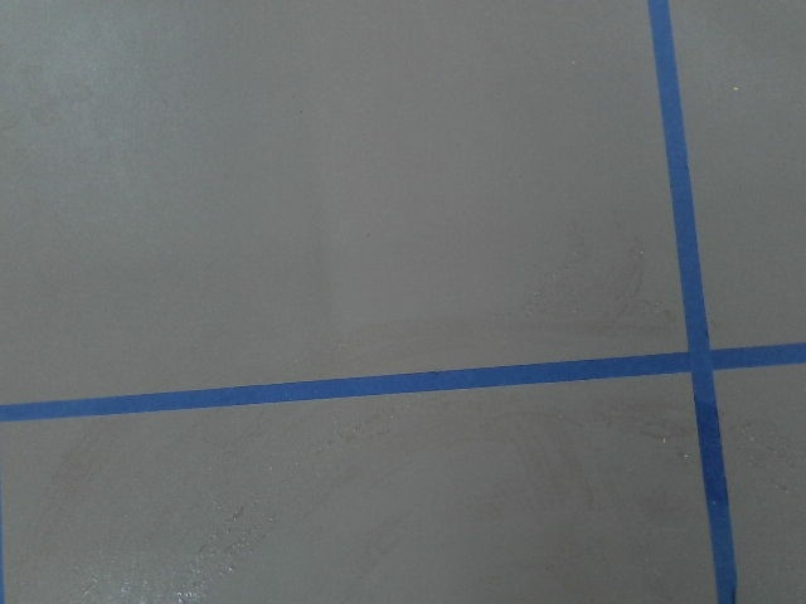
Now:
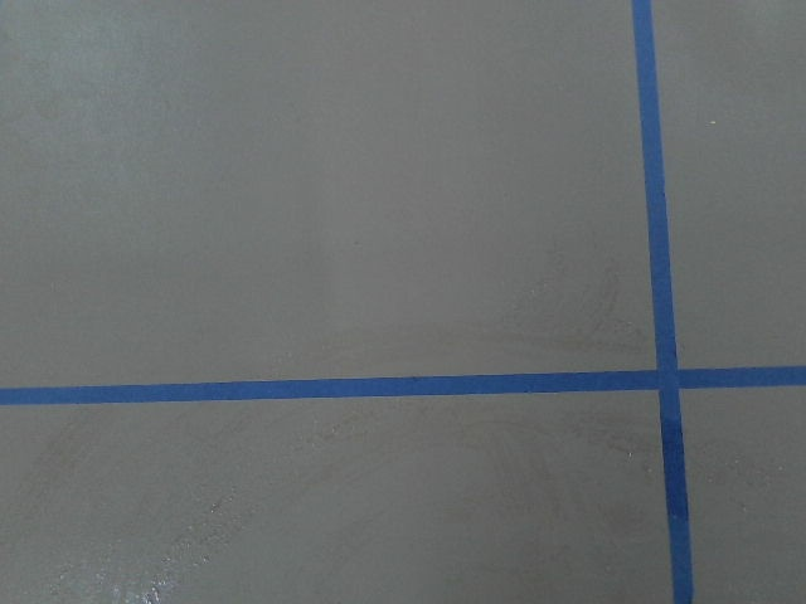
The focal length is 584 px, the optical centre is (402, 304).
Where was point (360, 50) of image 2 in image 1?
[361, 35]
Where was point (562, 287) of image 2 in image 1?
[585, 270]
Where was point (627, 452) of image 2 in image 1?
[661, 438]
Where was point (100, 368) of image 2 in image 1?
[112, 378]
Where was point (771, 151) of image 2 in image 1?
[798, 116]
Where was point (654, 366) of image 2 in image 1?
[685, 348]
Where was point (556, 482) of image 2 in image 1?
[588, 473]
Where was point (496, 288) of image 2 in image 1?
[516, 275]
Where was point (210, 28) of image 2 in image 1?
[205, 21]
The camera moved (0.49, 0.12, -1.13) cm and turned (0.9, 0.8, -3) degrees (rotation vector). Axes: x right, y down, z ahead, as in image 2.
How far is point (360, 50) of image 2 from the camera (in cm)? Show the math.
Same point in image 1: (361, 35)
Lens distortion: small
Corrected for the turn = (361, 35) rotated by (-0.9, -0.8, 3) degrees = (367, 44)
Parallax in x = 367 - 360 = 7 px, too small to triangulate
Depth ≈ 34.2 cm
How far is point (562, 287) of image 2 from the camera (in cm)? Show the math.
Same point in image 1: (585, 270)
Lens distortion: small
Corrected for the turn = (585, 270) rotated by (-0.9, -0.8, 3) degrees = (577, 289)
Parallax in x = 577 - 562 = 15 px
Pixels from centre = 577 - 402 = 175 px
Depth = (focal length * move right - pixels from centre * move ahead) / parallax = (584 * 0.49 - 175 * (-1.13)) / 15 = (286.16 - (-197.75)) / 15 = 483.91 / 15 = 32.3 cm
